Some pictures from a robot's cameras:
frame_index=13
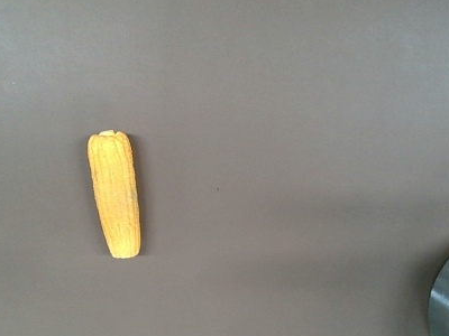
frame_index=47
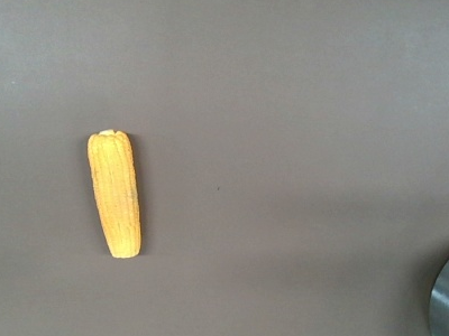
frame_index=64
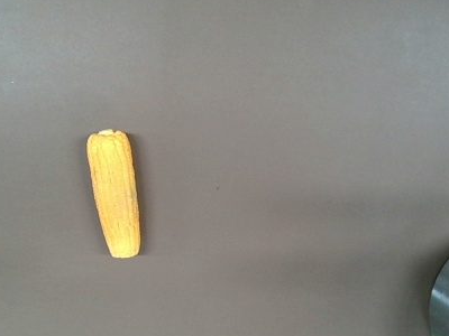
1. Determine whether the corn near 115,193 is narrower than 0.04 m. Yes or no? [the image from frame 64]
no
